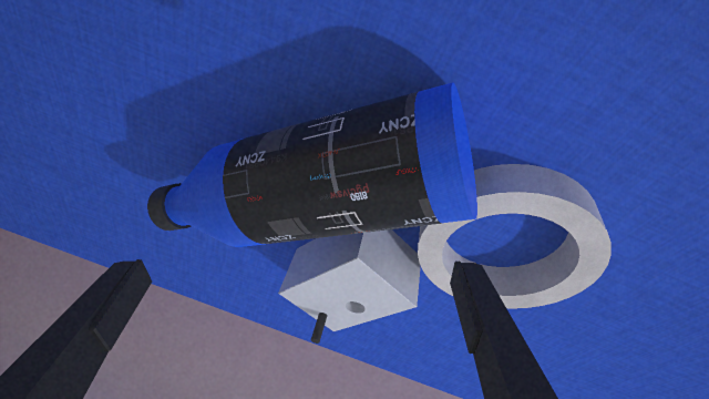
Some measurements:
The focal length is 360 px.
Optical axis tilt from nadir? 44°
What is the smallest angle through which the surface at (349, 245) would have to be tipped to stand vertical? 0°
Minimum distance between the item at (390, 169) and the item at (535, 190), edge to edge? 0.004 metres
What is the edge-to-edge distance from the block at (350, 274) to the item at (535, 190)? 0.009 metres
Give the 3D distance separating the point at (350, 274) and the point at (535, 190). 0.117 metres
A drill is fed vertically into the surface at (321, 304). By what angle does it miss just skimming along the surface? 90°
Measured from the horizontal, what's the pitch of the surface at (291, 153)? 61°
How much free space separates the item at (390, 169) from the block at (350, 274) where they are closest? 0.021 metres
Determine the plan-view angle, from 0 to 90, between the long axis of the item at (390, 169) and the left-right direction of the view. 22°
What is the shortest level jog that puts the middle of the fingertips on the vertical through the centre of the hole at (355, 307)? 0.144 metres
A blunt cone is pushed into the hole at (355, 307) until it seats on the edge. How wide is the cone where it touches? 0.014 metres
